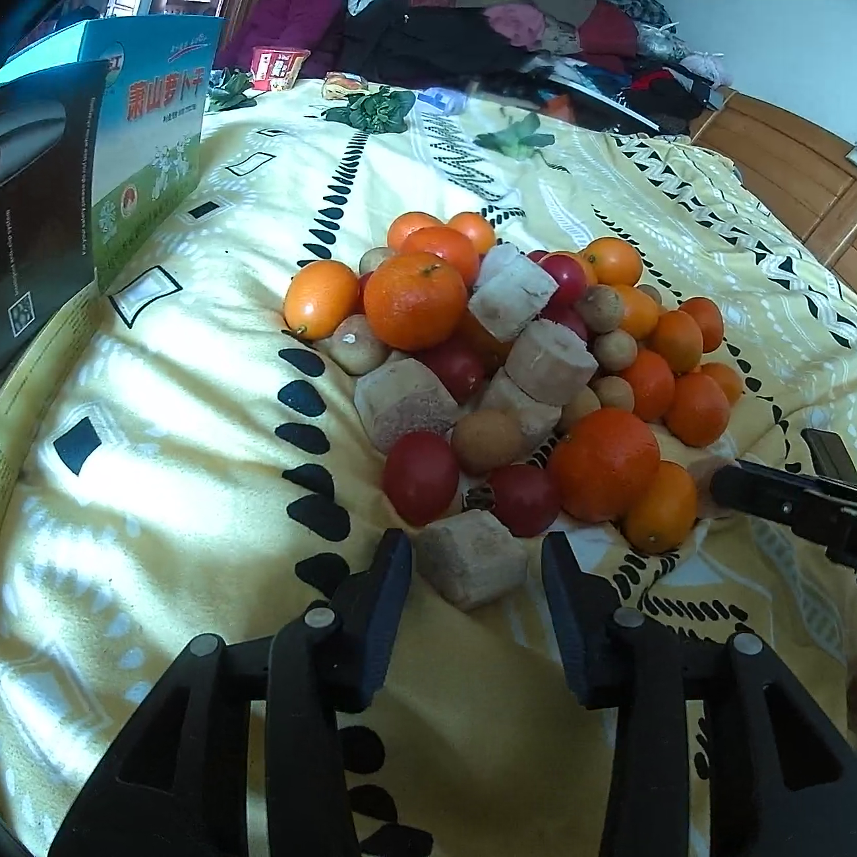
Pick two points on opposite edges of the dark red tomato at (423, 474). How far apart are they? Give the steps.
True size ≈ 2.6 cm
Opposite edges: (388, 497), (454, 455)
Size in the image = √((454 − 388)² + (497 − 455)²) = 78 px
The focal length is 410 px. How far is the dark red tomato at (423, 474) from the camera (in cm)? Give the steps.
Distance from the camera = focal length × true size / size in the image = 410 × 2.6 / 78 = 13.7 cm
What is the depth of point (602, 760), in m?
0.082
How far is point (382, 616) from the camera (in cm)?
8.1
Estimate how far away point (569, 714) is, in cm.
9.3
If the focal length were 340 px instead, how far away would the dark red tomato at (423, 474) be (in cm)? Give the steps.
Distance from the camera = focal length × true size / size in the image = 340 × 2.6 / 78 = 11.3 cm
